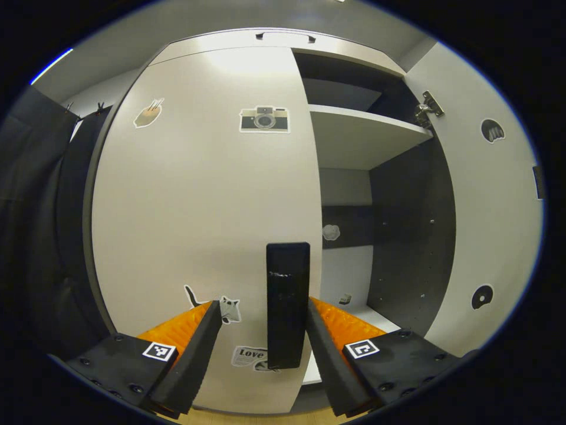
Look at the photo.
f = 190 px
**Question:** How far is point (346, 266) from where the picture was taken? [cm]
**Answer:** 46.7 cm.

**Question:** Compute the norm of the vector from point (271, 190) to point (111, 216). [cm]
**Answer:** 17.7 cm.

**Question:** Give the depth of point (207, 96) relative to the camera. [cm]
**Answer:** 16.8 cm.

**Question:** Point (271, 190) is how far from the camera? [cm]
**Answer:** 16.3 cm.

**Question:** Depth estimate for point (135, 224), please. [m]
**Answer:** 0.145 m.

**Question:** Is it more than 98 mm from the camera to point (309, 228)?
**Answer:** Yes.

